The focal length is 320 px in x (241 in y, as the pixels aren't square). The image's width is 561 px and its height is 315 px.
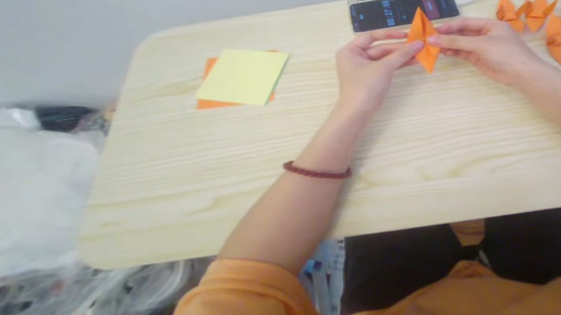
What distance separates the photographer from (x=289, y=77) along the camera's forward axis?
1.347 ft

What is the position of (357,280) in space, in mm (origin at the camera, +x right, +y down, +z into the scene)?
(105, 212, 487)

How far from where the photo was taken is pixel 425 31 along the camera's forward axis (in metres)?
0.26

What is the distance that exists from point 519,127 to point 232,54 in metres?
0.39

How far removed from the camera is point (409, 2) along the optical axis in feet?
1.15

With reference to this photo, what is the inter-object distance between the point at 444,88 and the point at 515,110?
0.08 m

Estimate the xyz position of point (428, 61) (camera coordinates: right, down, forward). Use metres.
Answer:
(0.137, -0.121, 0.279)

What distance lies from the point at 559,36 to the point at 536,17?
0.05 metres

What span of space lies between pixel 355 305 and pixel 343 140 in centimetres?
32.4

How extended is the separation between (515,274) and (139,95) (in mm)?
577

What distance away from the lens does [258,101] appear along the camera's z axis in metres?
0.42

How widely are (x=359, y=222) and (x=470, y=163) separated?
132 millimetres

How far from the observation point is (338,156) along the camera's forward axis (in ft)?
1.01

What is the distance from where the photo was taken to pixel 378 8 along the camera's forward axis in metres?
0.37

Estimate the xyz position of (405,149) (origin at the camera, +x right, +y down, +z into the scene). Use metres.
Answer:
(0.124, -0.005, 0.327)

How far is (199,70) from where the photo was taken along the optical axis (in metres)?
0.47

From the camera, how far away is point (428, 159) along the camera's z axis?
0.32 meters

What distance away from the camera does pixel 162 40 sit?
1.659 feet
